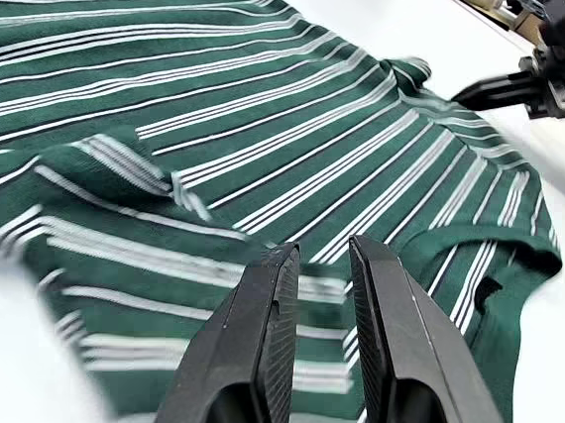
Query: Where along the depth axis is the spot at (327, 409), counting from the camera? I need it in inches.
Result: That's 4.6 inches.
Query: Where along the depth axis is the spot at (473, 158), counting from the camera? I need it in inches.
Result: That's 11.1 inches.
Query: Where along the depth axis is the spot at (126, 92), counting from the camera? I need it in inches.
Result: That's 8.2 inches.
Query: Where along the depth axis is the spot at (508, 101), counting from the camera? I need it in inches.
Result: That's 12.4 inches.
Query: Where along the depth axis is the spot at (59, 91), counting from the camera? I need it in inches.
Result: That's 7.6 inches.
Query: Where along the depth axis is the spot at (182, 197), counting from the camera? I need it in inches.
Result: That's 6.5 inches.
